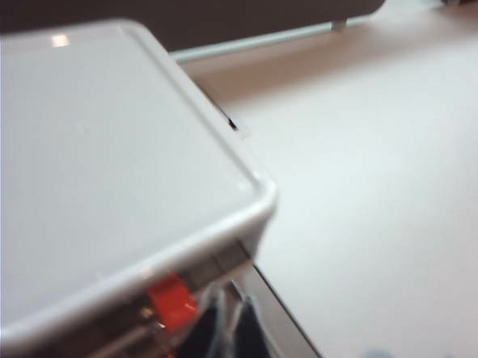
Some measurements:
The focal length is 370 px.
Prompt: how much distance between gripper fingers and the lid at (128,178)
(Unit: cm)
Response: Right now, the lid at (128,178) is 9.2 centimetres from the gripper tips.

